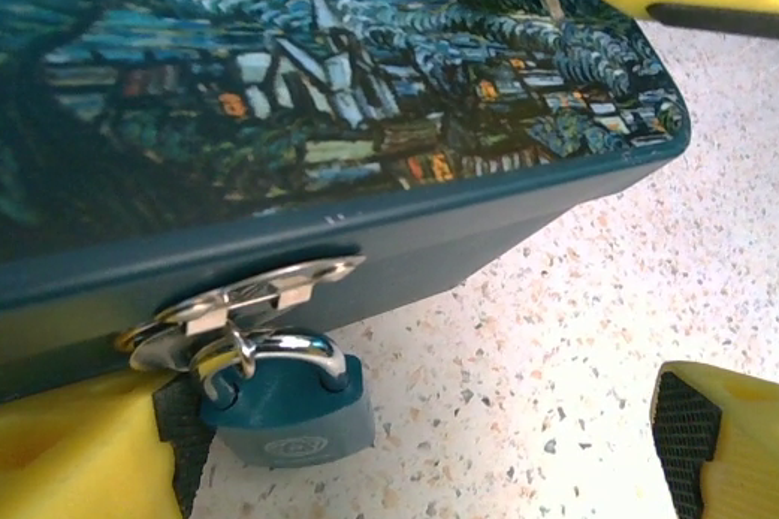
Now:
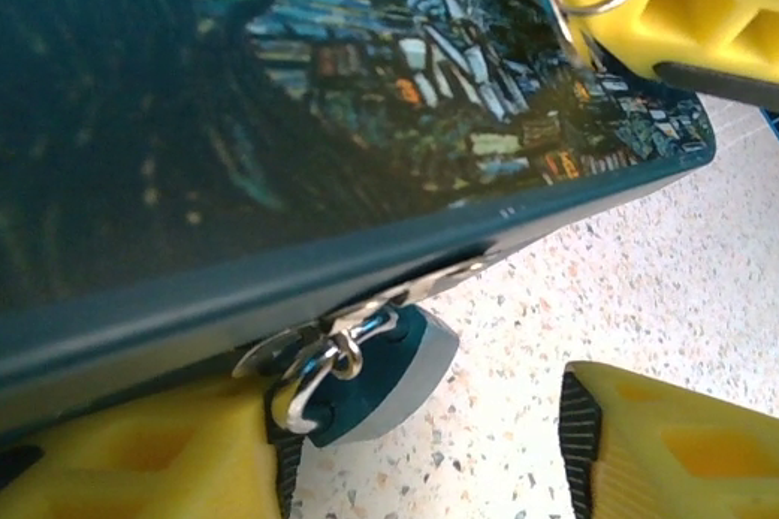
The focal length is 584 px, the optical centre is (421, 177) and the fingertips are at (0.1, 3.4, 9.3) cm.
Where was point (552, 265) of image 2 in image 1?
[580, 216]
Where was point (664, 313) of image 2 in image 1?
[704, 255]
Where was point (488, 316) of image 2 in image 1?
[514, 267]
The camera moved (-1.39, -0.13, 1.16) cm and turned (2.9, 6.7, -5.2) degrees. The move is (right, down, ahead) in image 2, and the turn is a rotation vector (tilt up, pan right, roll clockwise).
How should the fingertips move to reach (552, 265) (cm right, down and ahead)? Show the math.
Same point in image 1: (580, 216)
Lens distortion: small
Corrected for the turn = (580, 216) rotated by (-2.9, -6.7, 5.2) degrees = (504, 255)
Parallax in x = 504 - 552 = -48 px
Pixels from centre = 504 - 421 = 83 px
Depth = (focal length * move right - pixels from centre * move ahead) / parallax = (584 * (-1.39) - 83 * 1.16) / (-48) = (-811.76 - 96.28) / (-48) = -908.04 / (-48) = 18.9 cm
Right of the camera = (x - centre x) * depth / focal length = (552 - 421) * 18.9 / 584 = 4.2 cm
Down from the camera = (y - centre y) * depth / focal length = (265 - 177) * 18.9 / 584 = 2.8 cm
Offset = (right, down, depth) - fingertips = (4.2, 2.8, 18.9) - (0.1, 3.4, 9.3) = (4.1, -0.6, 9.6) cm
Is that point where the fingertips would close? no
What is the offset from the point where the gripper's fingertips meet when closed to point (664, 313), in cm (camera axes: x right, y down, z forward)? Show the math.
Same point in image 1: (704, 255)
Lens distortion: small
Corrected for the turn = (704, 255) rotated by (-2.9, -6.7, 5.2) degrees = (617, 302)
Parallax in x = 617 - 664 = -47 px
Pixels from centre = 617 - 421 = 196 px
Depth = (focal length * move right - pixels from centre * move ahead) / parallax = (584 * (-1.39) - 196 * 1.16) / (-47) = (-811.76 - 227.36) / (-47) = -1039.12 / (-47) = 22.1 cm
Right of the camera = (x - centre x) * depth / focal length = (664 - 421) * 22.1 / 584 = 9.2 cm
Down from the camera = (y - centre y) * depth / focal length = (313 - 177) * 22.1 / 584 = 5.1 cm
Offset = (right, down, depth) - fingertips = (9.2, 5.1, 22.1) - (0.1, 3.4, 9.3) = (9.1, 1.7, 12.8) cm
Is that point where the fingertips would close? no
